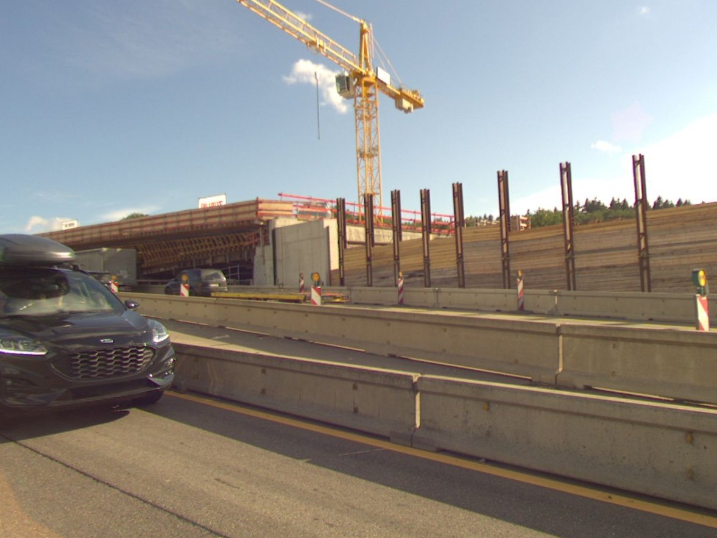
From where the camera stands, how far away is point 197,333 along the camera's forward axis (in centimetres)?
1662

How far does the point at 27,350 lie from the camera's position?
6375mm

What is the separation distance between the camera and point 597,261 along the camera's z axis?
80.0 ft

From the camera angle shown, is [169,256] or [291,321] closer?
[291,321]

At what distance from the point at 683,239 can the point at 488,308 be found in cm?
771

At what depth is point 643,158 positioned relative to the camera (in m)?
23.5

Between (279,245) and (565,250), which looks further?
(279,245)

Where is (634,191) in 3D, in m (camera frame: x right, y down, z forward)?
(10.85, -2.95, 23.35)

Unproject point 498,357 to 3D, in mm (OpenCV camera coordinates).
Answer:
(2035, 1251, 8719)

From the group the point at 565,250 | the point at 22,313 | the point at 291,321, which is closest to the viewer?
the point at 22,313

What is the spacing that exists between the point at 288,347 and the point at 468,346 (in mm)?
4863

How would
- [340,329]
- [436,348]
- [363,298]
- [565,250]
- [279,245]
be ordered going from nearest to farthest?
[436,348] < [340,329] < [565,250] < [363,298] < [279,245]

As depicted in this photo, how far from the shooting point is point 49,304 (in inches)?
348

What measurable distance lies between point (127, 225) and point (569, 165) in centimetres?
3808

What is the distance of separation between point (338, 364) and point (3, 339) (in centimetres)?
515

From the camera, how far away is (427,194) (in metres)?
30.8

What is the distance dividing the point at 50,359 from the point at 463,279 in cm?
2365

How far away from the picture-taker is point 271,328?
14721mm

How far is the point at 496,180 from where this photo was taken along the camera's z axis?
27676mm

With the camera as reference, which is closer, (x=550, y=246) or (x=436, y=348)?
(x=436, y=348)

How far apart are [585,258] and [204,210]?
27.9 m

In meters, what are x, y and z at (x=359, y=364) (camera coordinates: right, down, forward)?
(0.02, 1.56, 10.27)

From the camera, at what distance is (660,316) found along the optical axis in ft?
56.1
